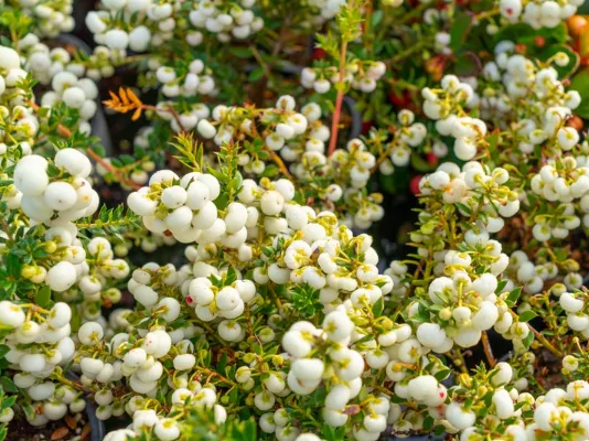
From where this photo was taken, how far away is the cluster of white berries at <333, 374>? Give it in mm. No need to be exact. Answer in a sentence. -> The camera is 360 millimetres from the cluster of white berries at <333, 374>.
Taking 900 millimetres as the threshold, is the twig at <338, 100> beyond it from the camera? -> no
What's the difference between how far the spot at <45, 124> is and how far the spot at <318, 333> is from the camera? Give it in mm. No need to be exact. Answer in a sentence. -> It's 97 millimetres deeper.
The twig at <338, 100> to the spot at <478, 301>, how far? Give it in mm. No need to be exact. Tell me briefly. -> ~147 millimetres
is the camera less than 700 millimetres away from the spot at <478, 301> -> yes
